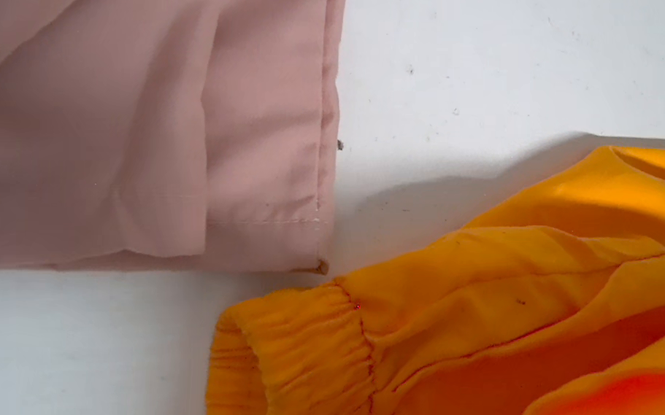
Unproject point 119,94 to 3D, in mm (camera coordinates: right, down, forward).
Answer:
(-61, -31, 145)

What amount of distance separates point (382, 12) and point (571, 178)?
11.6 centimetres

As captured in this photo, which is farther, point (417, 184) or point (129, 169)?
point (417, 184)

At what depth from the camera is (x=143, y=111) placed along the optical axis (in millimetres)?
148

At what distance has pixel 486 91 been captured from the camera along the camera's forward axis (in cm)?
23.1

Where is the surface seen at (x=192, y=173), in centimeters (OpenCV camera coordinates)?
(-4.2, -1.0, 15.2)

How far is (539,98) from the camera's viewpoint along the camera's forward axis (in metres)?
0.246

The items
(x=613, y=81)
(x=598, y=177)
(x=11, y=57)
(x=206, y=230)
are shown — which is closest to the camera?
(x=11, y=57)

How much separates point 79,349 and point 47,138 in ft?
0.197

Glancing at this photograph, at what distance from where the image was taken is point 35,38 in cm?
13.2

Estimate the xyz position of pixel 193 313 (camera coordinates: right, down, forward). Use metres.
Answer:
(-0.046, 0.033, 0.170)

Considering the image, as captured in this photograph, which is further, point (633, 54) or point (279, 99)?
point (633, 54)

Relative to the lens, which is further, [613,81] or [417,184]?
[613,81]

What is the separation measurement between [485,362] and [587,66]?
0.176 m

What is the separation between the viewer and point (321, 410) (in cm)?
15.4

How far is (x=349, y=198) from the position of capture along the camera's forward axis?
0.645 ft

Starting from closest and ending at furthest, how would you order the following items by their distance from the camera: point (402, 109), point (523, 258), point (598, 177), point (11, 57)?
point (11, 57) → point (523, 258) → point (402, 109) → point (598, 177)

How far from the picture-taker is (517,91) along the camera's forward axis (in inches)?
9.44

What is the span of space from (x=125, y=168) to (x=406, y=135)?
4.44 inches

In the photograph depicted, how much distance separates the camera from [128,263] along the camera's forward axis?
6.26 inches

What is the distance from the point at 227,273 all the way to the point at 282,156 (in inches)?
1.67

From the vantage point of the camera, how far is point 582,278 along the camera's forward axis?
7.71 inches
